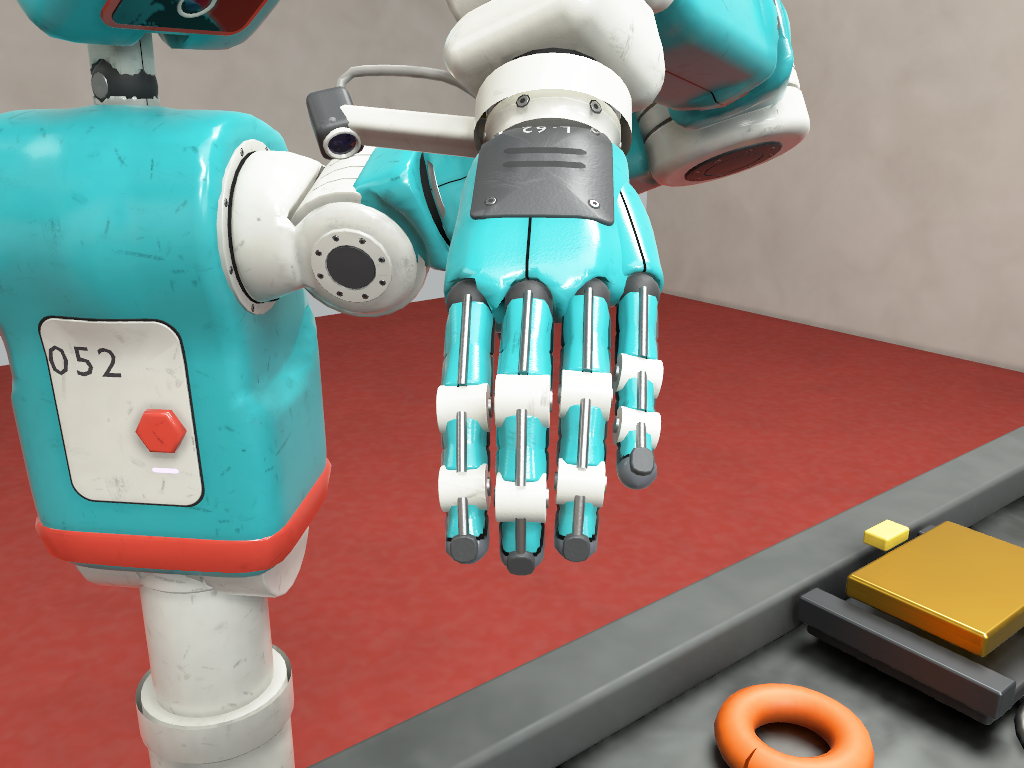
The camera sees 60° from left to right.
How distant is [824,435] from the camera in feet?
11.597

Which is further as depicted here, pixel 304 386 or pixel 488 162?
pixel 304 386

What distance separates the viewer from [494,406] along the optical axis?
174mm

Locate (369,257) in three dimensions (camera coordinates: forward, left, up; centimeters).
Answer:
(51.1, 8.1, 7.2)

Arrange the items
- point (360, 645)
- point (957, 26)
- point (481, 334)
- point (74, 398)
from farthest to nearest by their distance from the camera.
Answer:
point (957, 26), point (360, 645), point (74, 398), point (481, 334)

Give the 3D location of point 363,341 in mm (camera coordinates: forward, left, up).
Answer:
(4873, 808, 231)

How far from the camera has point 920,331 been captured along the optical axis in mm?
4732

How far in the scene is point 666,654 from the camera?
1.717 feet

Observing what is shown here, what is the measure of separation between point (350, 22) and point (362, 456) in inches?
160.30

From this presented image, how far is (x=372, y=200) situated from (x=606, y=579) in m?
2.099

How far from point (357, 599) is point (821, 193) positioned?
3800 millimetres

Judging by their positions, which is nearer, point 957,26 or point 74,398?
point 74,398

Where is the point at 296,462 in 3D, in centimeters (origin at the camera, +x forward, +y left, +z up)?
(62.1, 14.9, -5.4)

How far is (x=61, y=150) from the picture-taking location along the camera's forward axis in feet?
1.651

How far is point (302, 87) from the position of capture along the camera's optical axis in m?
6.128

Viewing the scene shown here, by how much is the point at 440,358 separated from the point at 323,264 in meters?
4.052

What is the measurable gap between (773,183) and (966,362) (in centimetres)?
150.9

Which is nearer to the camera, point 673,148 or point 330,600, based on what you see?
point 673,148

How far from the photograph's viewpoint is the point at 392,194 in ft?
1.618

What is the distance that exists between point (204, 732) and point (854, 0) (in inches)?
198.21

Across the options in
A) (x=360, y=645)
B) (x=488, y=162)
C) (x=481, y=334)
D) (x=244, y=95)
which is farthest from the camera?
(x=244, y=95)

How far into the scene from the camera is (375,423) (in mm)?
3647

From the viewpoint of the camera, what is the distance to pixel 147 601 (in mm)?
650
